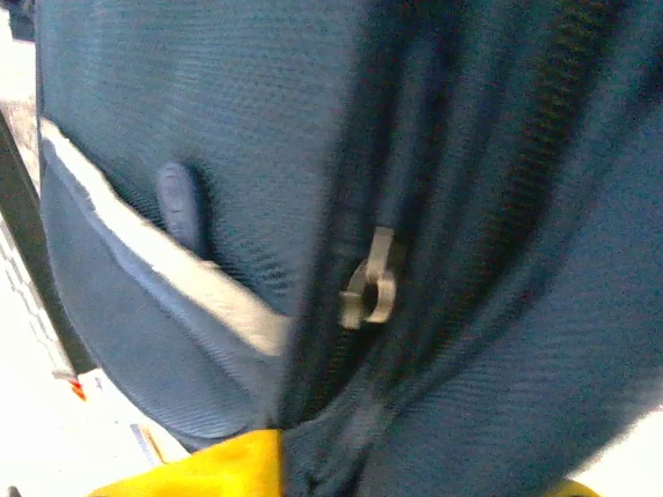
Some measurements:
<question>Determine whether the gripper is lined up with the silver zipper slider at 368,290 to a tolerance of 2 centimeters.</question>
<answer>nope</answer>
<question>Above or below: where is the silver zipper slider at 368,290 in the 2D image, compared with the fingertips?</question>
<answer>above</answer>
